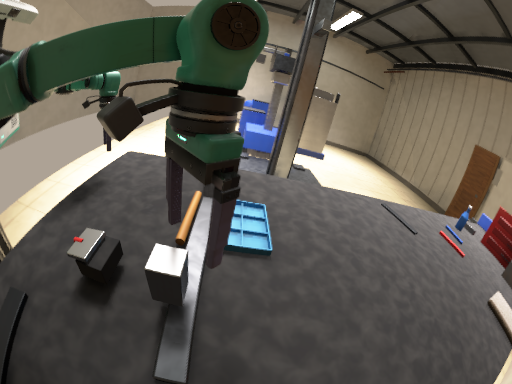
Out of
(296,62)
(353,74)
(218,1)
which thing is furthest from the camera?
(353,74)

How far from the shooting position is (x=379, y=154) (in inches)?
293.51

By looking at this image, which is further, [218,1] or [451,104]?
[451,104]

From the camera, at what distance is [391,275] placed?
1.510 ft

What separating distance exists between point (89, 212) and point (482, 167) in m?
6.521

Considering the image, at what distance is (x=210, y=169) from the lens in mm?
158

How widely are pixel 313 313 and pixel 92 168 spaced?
314.7 centimetres

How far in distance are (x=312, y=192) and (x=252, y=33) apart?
0.778m

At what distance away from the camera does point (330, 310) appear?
1.125ft

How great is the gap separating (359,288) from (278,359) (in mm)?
274

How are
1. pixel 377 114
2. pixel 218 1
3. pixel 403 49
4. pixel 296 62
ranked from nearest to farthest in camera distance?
pixel 218 1 → pixel 296 62 → pixel 403 49 → pixel 377 114

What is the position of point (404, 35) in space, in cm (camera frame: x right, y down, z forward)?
(457.7, -482.4, 362.8)

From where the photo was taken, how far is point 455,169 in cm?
371.3

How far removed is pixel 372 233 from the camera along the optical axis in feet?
2.133

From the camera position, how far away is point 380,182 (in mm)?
5004

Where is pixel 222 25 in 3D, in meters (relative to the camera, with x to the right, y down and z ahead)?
(-0.024, -0.118, 0.107)

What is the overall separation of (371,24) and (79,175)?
26.619 feet

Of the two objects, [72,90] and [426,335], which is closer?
[426,335]

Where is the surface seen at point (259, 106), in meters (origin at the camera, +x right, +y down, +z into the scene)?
(0.107, -2.623, 5.801)

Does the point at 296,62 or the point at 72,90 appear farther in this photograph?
the point at 296,62

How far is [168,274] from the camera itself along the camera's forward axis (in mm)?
218

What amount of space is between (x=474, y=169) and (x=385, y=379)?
6082mm

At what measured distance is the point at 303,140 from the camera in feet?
16.757
